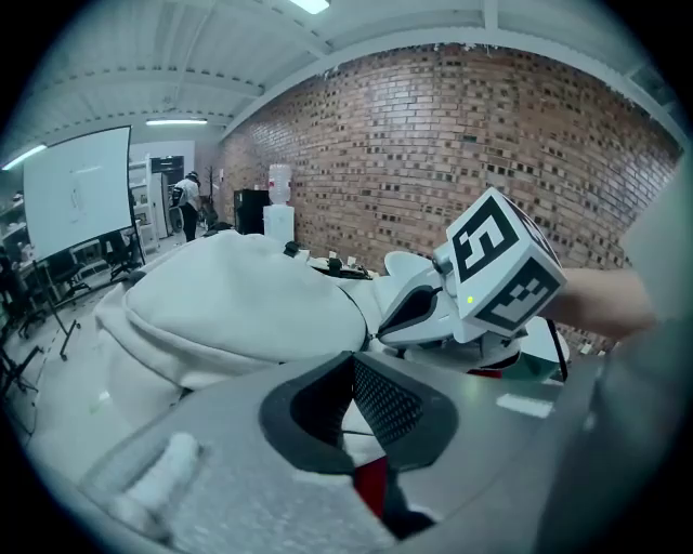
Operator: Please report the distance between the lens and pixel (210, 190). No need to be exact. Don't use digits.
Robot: Three hundred three centimetres.
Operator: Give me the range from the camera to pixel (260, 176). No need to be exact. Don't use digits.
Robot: Two hundred four centimetres.
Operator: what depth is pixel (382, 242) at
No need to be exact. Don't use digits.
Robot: One hundred thirty-two centimetres.
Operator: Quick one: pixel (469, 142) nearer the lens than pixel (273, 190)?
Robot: Yes.
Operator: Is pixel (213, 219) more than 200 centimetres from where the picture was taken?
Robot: Yes.
